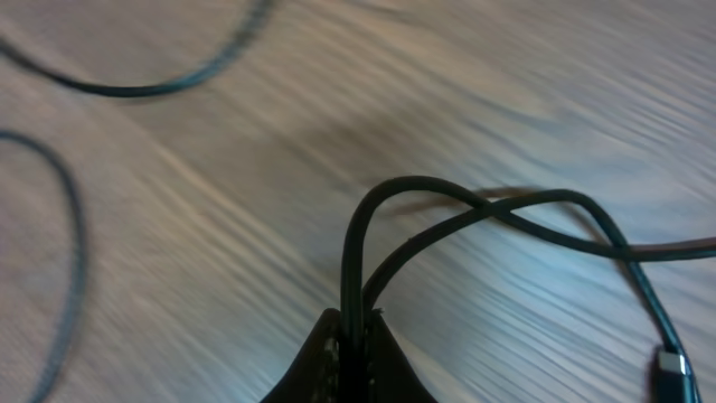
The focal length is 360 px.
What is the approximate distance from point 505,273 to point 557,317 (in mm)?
28

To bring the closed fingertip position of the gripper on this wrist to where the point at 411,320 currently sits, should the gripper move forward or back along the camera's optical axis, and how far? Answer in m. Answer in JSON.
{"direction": "forward", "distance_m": 0.069}

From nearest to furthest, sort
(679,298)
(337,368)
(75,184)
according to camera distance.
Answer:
(337,368) < (679,298) < (75,184)

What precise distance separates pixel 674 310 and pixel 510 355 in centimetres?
6.8

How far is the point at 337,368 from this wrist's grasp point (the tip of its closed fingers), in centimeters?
2.6

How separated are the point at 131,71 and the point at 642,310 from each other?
274 mm

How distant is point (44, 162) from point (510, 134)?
249 millimetres

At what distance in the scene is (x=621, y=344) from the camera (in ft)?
0.49

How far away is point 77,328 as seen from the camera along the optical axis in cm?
19.1

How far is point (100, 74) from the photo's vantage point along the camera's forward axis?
0.660 ft

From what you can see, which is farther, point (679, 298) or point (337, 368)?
point (679, 298)

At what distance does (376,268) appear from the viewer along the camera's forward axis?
16.7cm

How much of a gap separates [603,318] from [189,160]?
0.678 feet

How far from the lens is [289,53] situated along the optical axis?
18.4 centimetres

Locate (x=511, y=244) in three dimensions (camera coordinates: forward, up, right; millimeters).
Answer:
(159, -19, 67)

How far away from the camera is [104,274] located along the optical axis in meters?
0.19

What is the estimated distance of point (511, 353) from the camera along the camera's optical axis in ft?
0.51

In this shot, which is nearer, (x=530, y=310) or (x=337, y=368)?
(x=337, y=368)

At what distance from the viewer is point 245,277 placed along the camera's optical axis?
0.584ft

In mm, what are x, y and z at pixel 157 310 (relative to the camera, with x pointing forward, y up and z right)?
(184, -55, -103)

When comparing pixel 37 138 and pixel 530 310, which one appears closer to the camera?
pixel 530 310

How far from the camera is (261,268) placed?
17.7 centimetres

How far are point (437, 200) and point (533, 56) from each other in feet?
0.26

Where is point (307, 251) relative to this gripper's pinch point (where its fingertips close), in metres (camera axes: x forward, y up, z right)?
(0.079, 0.010, -0.024)

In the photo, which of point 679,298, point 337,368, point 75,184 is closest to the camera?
point 337,368

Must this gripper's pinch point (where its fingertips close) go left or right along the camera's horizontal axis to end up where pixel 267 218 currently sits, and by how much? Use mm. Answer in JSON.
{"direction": "left", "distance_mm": 44}

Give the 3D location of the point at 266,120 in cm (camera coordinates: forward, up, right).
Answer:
(18.3, 4.1, -4.6)
